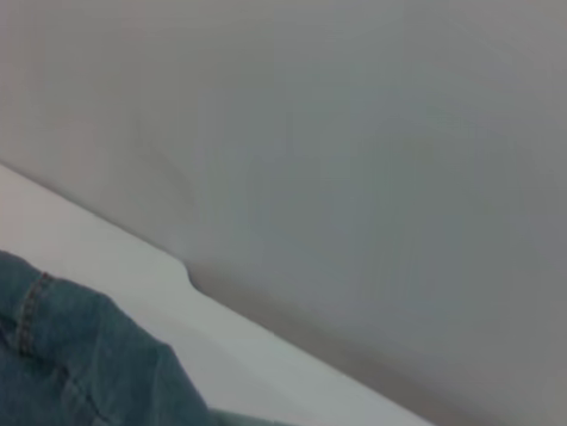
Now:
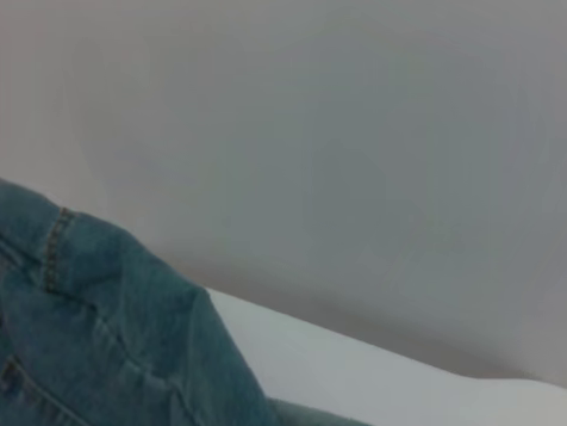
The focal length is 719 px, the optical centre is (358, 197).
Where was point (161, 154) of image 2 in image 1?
[213, 181]
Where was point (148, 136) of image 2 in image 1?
[202, 161]
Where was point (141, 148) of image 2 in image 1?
[193, 171]
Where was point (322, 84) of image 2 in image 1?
[381, 147]
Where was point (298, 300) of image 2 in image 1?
[334, 344]
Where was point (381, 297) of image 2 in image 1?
[418, 360]
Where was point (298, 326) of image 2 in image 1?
[332, 376]
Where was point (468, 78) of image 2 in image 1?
[534, 171]
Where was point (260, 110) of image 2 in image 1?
[316, 159]
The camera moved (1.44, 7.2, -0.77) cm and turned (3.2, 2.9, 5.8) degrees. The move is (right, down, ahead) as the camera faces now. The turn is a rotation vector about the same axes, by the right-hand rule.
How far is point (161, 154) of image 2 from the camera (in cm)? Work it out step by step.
Match in image 1: (213, 181)
Lens distortion: small
With the camera's turn undone = (213, 181) rotated by (-3.2, -2.9, -5.8) degrees = (176, 238)
Shift in y = 238 - 154 = 84 px
Pixels from centre = 238 - 197 = 41 px
Depth = (focal length * move down - pixels from centre * move ahead) / shift = (719 * 7.2 - 41 * (-0.77)) / 84 = (5176.8 - (-31.57)) / 84 = 5208.37 / 84 = 62.0 cm
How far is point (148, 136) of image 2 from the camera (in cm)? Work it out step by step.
Match in image 1: (202, 161)
Lens distortion: small
With the camera's turn undone = (202, 161) rotated by (-3.2, -2.9, -5.8) degrees = (163, 219)
Shift in y = 219 - 136 = 83 px
Pixels from centre = 219 - 197 = 22 px
Depth = (focal length * move down - pixels from centre * move ahead) / shift = (719 * 7.2 - 22 * (-0.77)) / 83 = (5176.8 - (-16.94)) / 83 = 5193.74 / 83 = 62.6 cm
